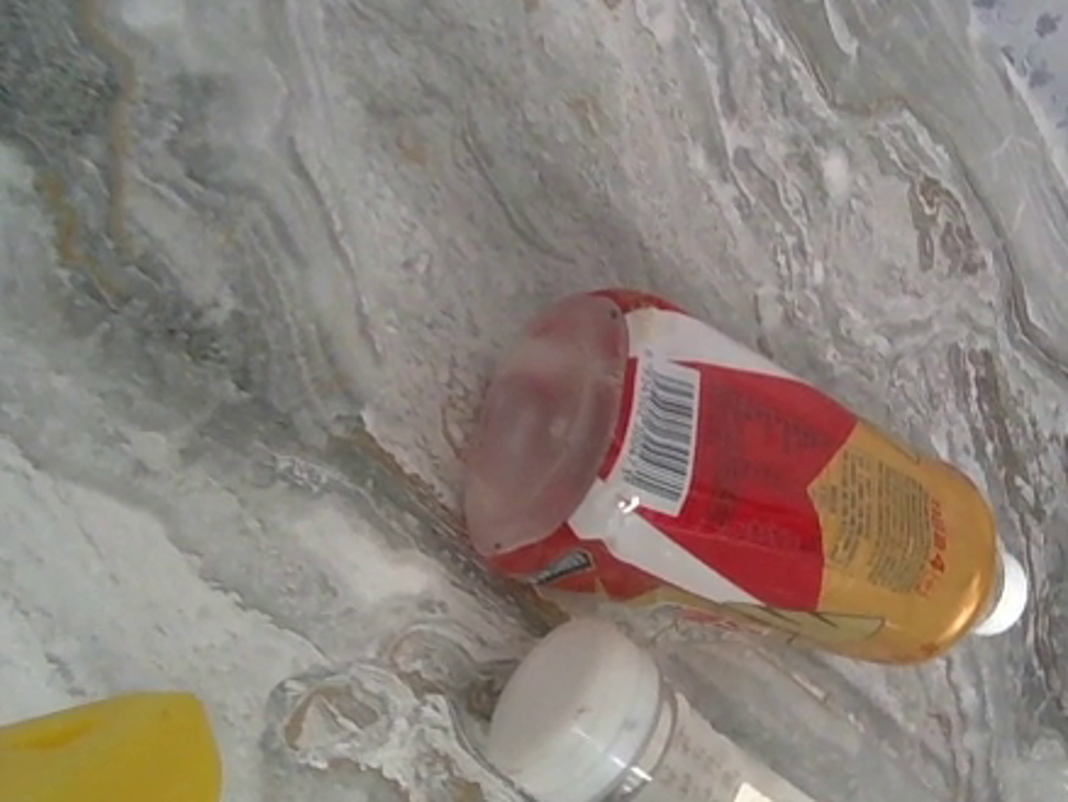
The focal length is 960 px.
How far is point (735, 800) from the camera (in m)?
0.21
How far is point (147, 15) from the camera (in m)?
0.22
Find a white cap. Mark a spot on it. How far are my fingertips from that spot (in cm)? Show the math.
Where the fingertips would meet: pixel (688, 748), depth ≈ 9.3 cm
White cap: pixel (574, 717), depth ≈ 20.5 cm
Forward = object depth − fingertip depth = 20.5 − 9.3 = 11.2 cm
Right of the fingertips ≈ -2.3 cm
Down from the fingertips ≈ 3.6 cm
Straight-line distance = √(forward² + right² + down²) = √(11.2² + (-2.3)² + 3.6²) = 12.0 cm
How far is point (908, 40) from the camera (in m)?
0.43
